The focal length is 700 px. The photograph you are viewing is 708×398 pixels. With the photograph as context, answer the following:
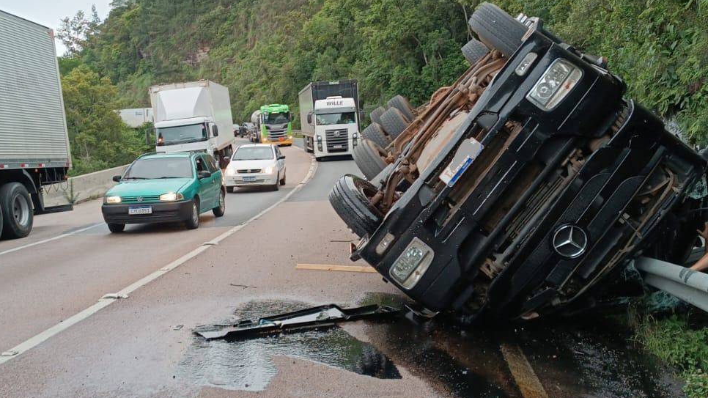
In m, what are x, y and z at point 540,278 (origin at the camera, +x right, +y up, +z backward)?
(1.34, -0.57, -5.16)

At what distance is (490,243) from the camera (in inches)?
203

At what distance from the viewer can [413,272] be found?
206 inches

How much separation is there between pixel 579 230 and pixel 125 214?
988 centimetres

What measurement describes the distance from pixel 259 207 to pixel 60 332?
11.8m

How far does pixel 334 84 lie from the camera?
38.3 meters

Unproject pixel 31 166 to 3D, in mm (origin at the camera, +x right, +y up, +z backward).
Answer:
(-6884, 690, -14821)

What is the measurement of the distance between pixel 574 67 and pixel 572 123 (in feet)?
1.27

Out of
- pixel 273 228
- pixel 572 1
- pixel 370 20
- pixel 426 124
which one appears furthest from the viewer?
pixel 370 20

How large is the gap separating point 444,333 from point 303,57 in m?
67.4

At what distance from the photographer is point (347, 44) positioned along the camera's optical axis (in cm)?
6554

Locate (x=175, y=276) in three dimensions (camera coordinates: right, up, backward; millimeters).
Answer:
(-2193, -950, -8615)

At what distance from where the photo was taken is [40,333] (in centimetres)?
616

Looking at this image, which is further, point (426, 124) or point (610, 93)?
point (426, 124)

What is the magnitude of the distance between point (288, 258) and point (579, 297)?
4.89m

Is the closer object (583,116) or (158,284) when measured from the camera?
(583,116)

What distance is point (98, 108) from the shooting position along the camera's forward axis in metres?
45.7

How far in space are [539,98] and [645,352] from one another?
2.01 metres

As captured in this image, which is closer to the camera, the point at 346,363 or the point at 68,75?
the point at 346,363

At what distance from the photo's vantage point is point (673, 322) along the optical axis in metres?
5.49

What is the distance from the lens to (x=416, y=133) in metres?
7.27

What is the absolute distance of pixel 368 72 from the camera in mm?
57729

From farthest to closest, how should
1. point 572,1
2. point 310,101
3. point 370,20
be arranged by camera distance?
point 370,20, point 310,101, point 572,1
